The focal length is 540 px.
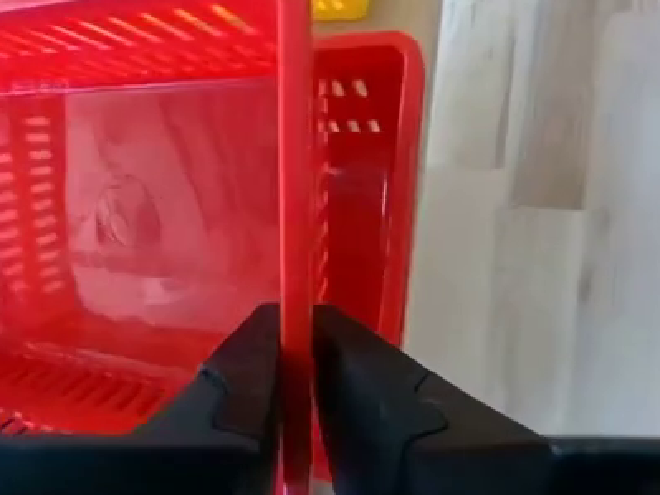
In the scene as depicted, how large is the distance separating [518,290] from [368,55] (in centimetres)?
20.4

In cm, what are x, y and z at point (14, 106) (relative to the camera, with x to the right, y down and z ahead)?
(-11.8, -5.3, 18.4)

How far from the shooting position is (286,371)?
8.7 cm

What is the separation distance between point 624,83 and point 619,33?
0.031 metres

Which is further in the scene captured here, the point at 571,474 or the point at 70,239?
the point at 70,239

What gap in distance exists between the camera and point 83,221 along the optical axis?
19.3 cm

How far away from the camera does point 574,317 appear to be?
1.046ft

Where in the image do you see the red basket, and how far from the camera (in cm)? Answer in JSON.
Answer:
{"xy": [40, 201], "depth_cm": 19.3}

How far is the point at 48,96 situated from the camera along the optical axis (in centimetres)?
18.4

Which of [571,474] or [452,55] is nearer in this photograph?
[571,474]

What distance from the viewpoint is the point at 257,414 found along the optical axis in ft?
0.206

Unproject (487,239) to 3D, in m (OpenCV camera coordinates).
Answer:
(0.092, -0.005, 0.337)

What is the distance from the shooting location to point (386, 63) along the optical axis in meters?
0.169

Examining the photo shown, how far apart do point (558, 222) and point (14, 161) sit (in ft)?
0.940

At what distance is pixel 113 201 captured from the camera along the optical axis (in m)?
0.188

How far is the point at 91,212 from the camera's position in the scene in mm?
191

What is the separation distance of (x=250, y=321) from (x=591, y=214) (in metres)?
0.282

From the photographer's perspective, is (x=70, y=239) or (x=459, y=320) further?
(x=459, y=320)
